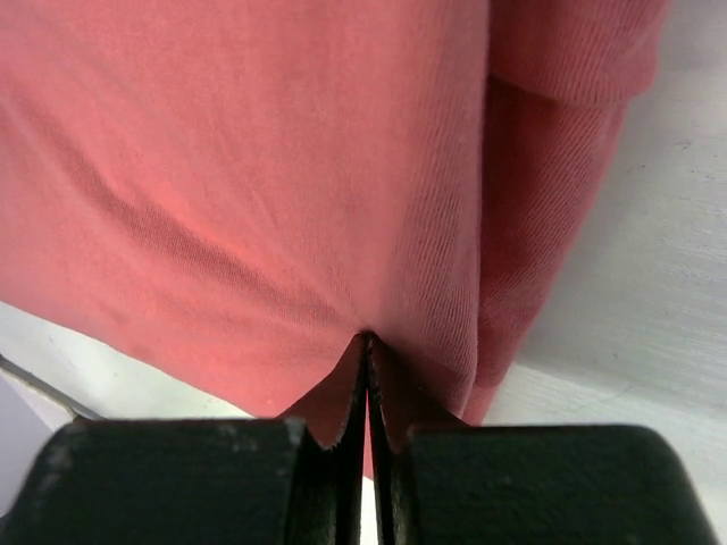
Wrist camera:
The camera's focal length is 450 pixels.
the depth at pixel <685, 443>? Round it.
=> I'd say 5 in.
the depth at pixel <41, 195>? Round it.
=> I'd say 7 in.
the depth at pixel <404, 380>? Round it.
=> I'd say 4 in.
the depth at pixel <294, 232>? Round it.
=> I'd say 5 in.
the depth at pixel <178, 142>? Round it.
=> I'd say 5 in.
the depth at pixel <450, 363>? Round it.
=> I'd say 4 in.
